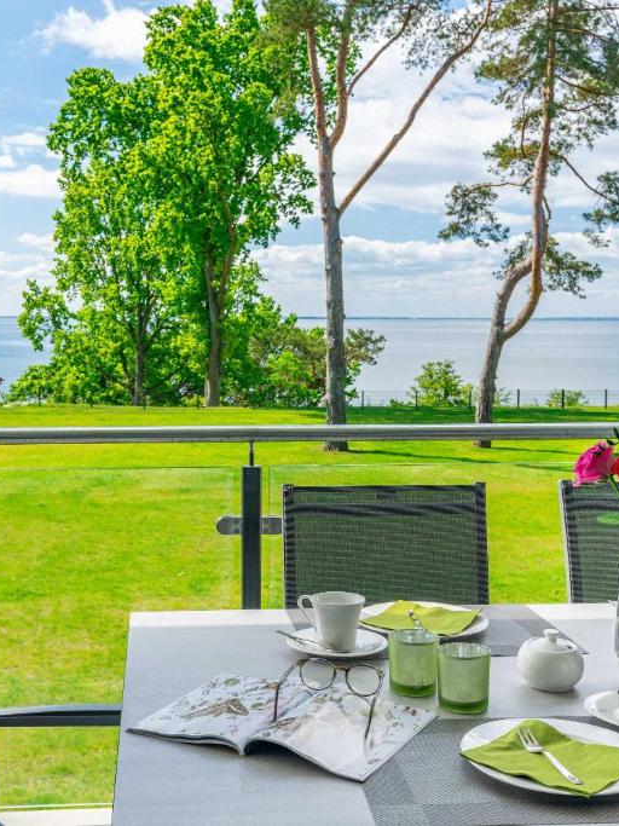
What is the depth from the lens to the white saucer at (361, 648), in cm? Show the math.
Opposite edges: (286, 643), (387, 644)
True span parallel to the image plane ≈ 15.4 cm
Span in the image = sqrt((387 - 286)^2 + (644 - 643)^2) = 101 px
Focal length ≈ 1030 px
Depth = focal length * true span / span in the image = 1030 * 15.4 / 101 = 157.0 cm
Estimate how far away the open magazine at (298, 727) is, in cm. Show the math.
Opposite edges: (130, 729), (434, 712)
True span parallel to the image plane ≈ 36.8 cm
Span in the image = sqrt((434 - 130)^2 + (729 - 712)^2) = 304 px
Depth = focal length * true span / span in the image = 1030 * 36.8 / 304 = 124.7 cm
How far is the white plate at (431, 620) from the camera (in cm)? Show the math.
Opposite edges: (361, 615), (486, 623)
True span parallel to the image plane ≈ 20.9 cm
Span in the image = sqrt((486 - 361)^2 + (623 - 615)^2) = 125 px
Depth = focal length * true span / span in the image = 1030 * 20.9 / 125 = 172.2 cm
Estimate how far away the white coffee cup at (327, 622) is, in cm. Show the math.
Opposite edges: (298, 604), (364, 604)
True span parallel to the image plane ≈ 10.0 cm
Span in the image = 364 - 298 = 66 px
Depth = focal length * true span / span in the image = 1030 * 10.0 / 66 = 156.1 cm
